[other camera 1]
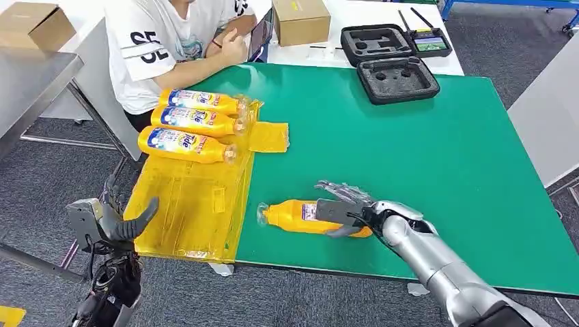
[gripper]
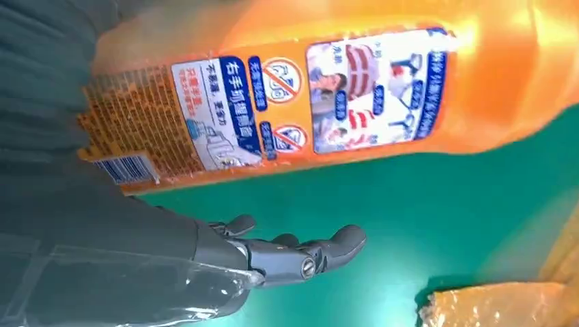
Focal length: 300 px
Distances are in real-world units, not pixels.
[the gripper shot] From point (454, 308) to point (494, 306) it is 4.0 centimetres.
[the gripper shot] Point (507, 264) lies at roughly 26.4 centimetres from the camera.
